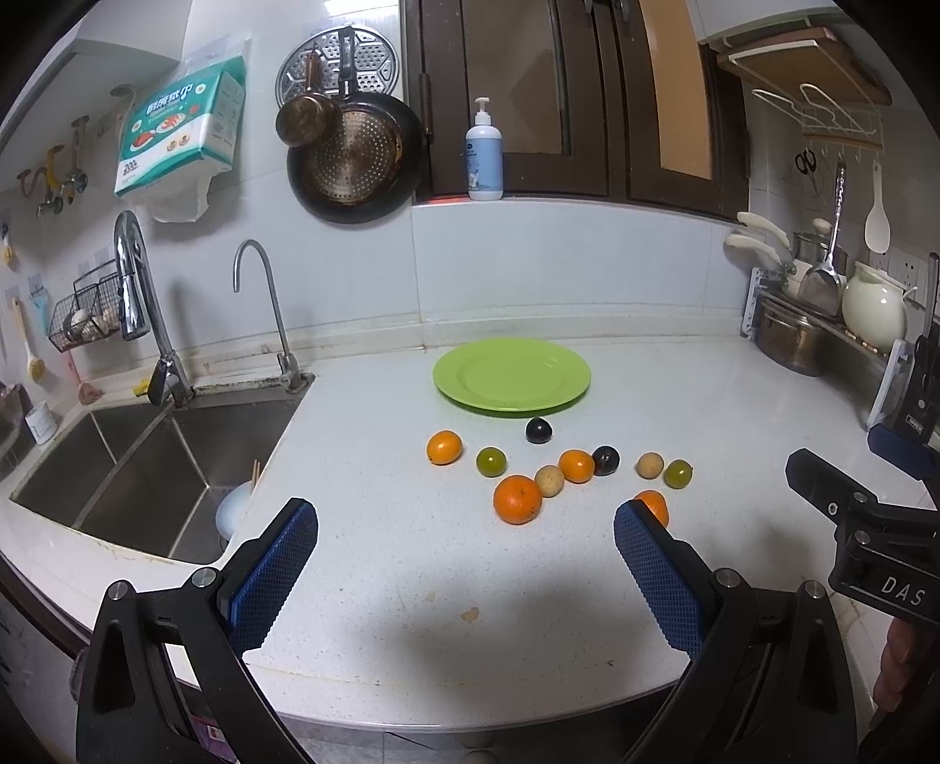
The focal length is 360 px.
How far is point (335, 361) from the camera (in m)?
0.613
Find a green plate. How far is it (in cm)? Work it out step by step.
Position in the image: (500, 372)
Endpoints: (433, 375), (590, 375)
Apparent size = 590 - 433 = 157 px
True size ≈ 21.7 cm
Distance from the camera = focal length · true size / apparent size = 360 · 21.7 / 157 = 49.8 cm
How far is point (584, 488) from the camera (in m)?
0.322
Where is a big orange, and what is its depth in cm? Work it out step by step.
Position in the image: (517, 497)
Endpoints: (509, 522), (525, 476)
Apparent size = √((525 - 509)² + (522 - 476)²) = 49 px
True size ≈ 4.0 cm
Distance from the camera = focal length · true size / apparent size = 360 · 4.0 / 49 = 29.4 cm
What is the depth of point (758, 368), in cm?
51.4
